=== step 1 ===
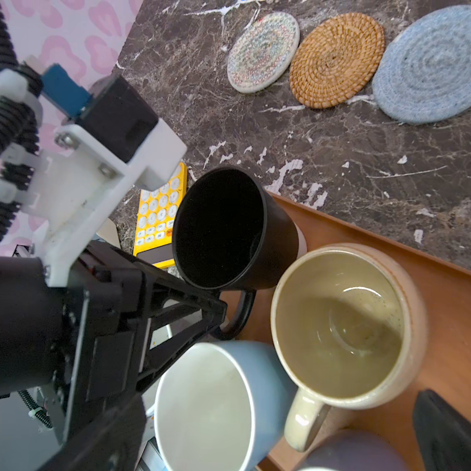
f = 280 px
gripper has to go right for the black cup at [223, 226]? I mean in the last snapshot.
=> no
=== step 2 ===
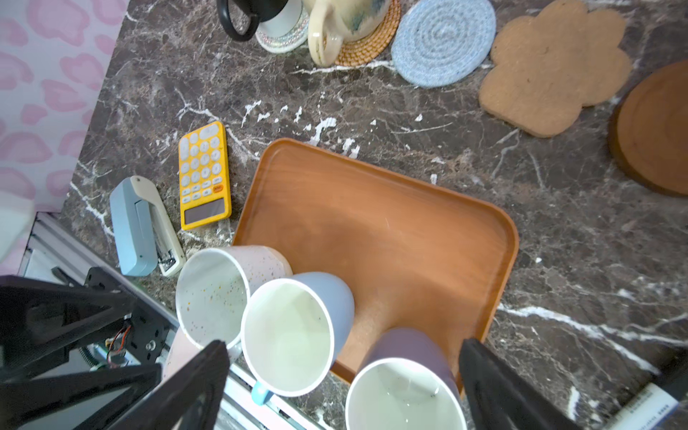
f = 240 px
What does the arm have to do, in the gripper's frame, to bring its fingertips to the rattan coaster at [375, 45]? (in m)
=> 0.045 m right, 0.129 m up, 0.288 m forward
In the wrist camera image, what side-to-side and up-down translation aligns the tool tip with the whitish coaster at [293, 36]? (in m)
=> 0.061 m left, 0.143 m up
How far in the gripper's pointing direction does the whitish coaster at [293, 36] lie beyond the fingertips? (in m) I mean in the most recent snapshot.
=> 0.335 m
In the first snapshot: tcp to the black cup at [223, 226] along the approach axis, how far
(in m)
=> 0.180 m
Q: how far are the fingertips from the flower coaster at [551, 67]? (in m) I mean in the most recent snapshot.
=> 0.309 m
